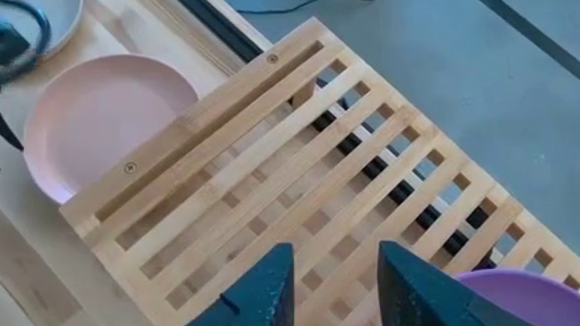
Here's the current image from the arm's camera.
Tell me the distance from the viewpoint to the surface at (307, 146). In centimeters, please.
Approximately 32.9 centimeters.
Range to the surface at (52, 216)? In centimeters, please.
46.3 centimeters.
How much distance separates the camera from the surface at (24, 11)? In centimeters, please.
Around 55.4 centimeters.
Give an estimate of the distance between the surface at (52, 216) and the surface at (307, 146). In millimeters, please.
Looks like 310 millimeters.
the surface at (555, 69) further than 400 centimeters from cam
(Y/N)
N
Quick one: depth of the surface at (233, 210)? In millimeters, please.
307 millimeters from the camera.
